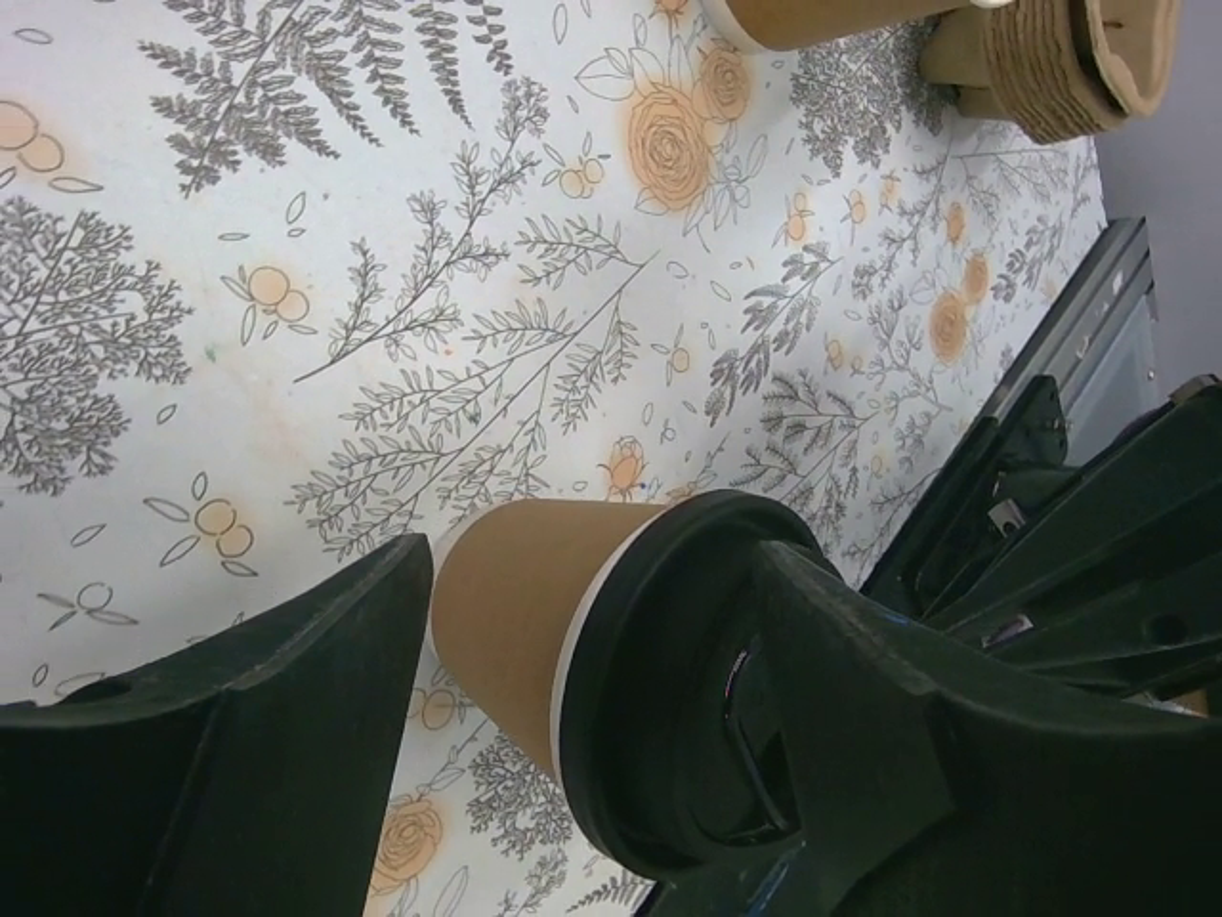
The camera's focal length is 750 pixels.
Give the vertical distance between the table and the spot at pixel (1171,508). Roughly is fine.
15 centimeters
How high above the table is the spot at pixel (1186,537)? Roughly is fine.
15 centimeters
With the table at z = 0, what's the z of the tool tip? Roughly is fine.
9 centimeters
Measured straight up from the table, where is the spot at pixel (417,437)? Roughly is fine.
0 centimeters
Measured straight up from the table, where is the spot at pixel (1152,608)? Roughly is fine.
15 centimeters
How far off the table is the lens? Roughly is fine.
21 centimeters
